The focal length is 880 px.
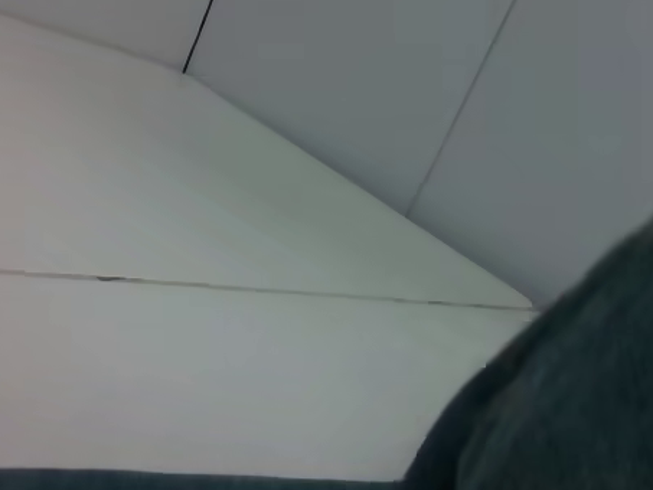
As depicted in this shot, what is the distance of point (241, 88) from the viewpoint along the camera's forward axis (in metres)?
1.066

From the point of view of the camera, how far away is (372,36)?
94.6cm

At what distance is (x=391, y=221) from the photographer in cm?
84.8

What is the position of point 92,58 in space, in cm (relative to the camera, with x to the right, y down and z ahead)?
(-24.8, -19.9, 93.1)

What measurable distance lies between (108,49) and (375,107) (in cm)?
32.2

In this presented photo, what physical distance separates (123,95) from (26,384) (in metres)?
0.556

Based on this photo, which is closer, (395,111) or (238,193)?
(238,193)

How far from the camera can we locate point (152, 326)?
15.67 inches

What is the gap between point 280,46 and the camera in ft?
3.372

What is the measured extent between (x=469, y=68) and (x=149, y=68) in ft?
1.250

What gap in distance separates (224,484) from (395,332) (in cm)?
25.8

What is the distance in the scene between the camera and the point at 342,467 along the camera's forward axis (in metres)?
0.358

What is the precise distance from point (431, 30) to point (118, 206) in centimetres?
47.6

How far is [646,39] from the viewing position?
0.765 m

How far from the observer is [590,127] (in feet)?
2.600

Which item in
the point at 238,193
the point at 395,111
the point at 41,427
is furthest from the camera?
the point at 395,111

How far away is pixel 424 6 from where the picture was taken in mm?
906

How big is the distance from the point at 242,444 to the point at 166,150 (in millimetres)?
416

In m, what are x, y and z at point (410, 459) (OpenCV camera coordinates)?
(0.037, 0.096, 0.394)

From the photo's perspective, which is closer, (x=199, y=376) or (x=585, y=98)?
(x=199, y=376)

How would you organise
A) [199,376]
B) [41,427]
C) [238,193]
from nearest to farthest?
[41,427] < [199,376] < [238,193]

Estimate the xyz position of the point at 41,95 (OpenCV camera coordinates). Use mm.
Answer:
(-225, -118, 690)
